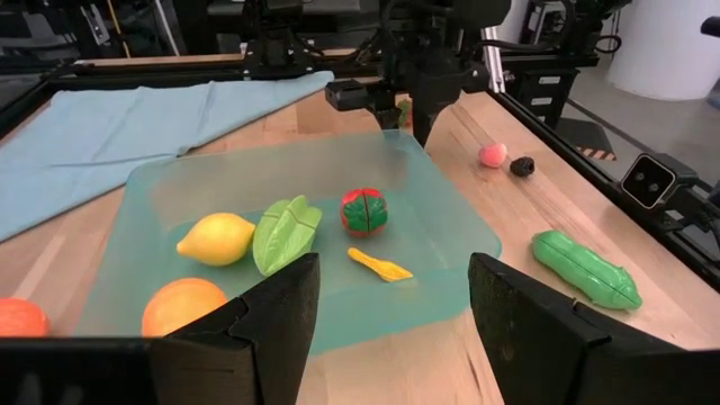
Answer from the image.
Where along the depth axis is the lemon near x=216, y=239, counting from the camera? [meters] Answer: About 0.288 m.
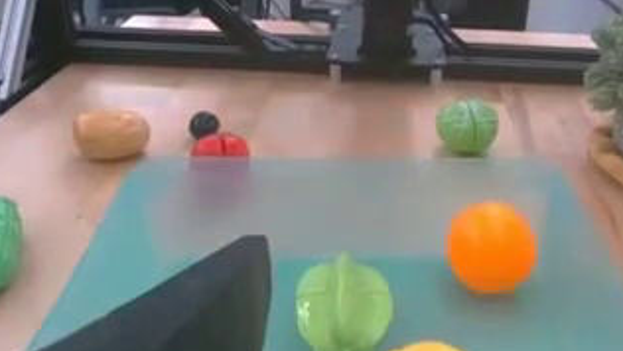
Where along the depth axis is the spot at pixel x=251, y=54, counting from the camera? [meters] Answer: About 0.698 m.
